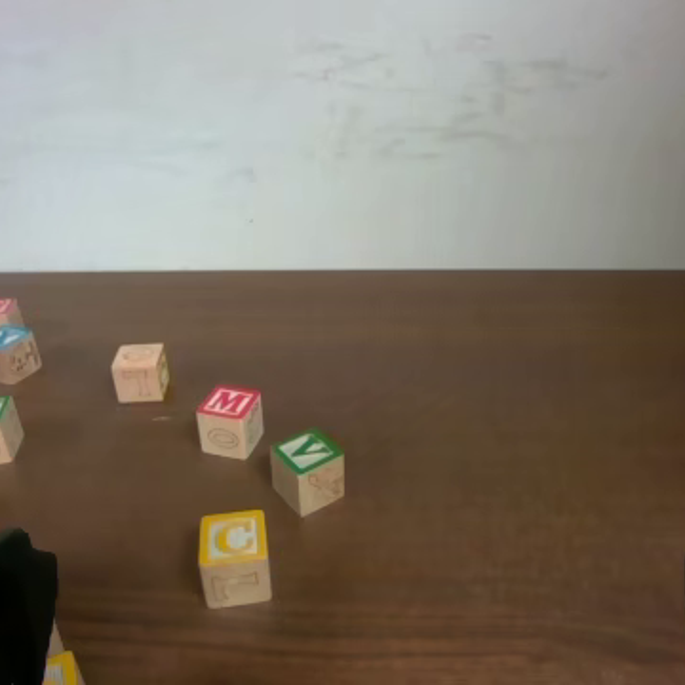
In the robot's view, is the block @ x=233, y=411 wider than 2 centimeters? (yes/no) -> Yes
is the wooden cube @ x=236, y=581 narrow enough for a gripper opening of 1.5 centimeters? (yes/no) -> No
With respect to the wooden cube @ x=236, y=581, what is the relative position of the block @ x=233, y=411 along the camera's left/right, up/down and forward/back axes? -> 1.6 centimeters to the left, 6.7 centimeters up, 8.7 centimeters forward
